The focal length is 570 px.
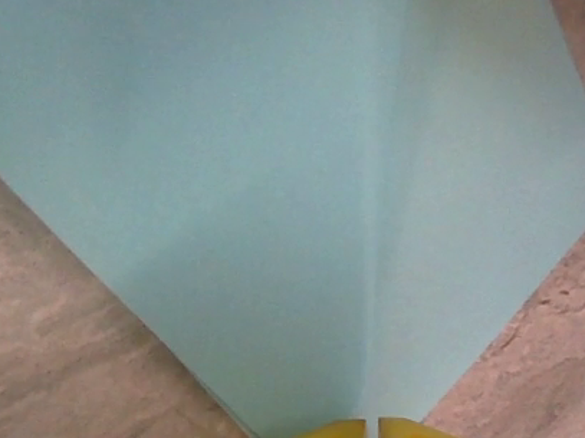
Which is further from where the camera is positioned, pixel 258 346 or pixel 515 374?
pixel 515 374

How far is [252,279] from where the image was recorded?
8.7 centimetres

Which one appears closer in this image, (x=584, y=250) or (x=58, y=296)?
(x=58, y=296)

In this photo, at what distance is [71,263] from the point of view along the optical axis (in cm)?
7.6

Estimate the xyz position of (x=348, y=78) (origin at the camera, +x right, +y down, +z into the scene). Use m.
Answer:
(0.009, -0.023, 0.093)

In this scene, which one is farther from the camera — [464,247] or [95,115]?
[464,247]

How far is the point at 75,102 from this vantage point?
0.247 ft

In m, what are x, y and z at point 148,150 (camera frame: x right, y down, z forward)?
(-0.019, -0.009, 0.080)

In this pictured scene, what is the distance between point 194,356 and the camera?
0.08m

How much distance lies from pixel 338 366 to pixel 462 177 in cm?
4.2

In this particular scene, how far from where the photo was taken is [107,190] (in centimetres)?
7.8

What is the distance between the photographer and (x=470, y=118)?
0.10 m

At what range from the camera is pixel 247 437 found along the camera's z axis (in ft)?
0.29

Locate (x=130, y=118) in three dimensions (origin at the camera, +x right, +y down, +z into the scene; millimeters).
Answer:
(-21, -13, 78)

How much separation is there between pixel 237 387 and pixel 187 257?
0.86 inches

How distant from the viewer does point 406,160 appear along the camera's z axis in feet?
0.32

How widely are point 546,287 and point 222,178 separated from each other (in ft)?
0.25

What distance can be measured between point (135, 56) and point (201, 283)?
0.03m

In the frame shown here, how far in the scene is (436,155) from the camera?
0.10 m

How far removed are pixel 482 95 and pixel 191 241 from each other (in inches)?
2.43
